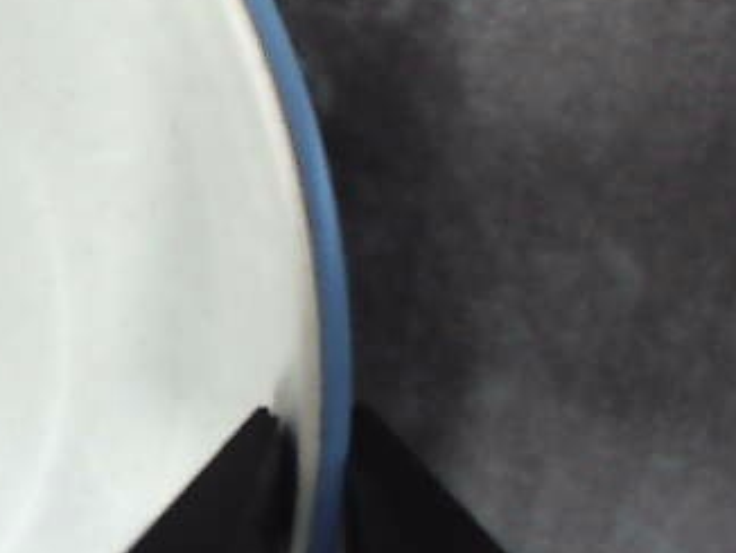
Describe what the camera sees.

A close-up shows part of a round, pale dish with a coloured rim on the left, and a mottled dark grey surface on the right. Two black gripper fingers reach in from the bottom, one on each side of the rim.

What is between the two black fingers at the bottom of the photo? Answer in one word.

Rim

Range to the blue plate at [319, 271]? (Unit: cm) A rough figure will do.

12

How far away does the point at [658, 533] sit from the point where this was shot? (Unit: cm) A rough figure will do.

14

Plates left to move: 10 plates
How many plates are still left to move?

There are 10 plates left to move.

